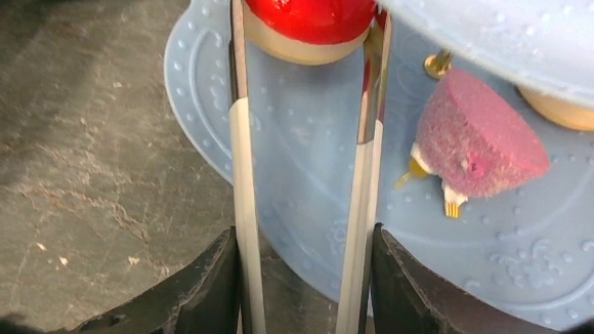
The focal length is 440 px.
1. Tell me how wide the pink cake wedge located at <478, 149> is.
It measures about 4.4 centimeters.
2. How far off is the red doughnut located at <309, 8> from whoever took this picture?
16.2 centimeters or so.
